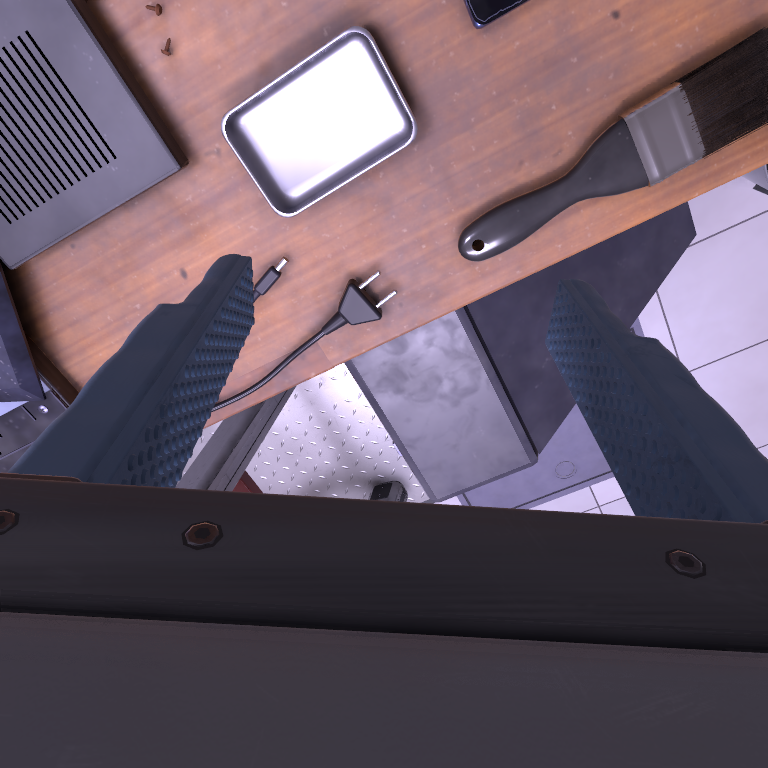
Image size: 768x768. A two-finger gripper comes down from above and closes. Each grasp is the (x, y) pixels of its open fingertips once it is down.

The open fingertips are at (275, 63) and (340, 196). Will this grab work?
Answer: Yes

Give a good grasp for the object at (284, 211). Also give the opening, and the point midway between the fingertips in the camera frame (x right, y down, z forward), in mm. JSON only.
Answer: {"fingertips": [[281, 57], [357, 186]], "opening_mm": 90, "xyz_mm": [-41, -169, 398]}

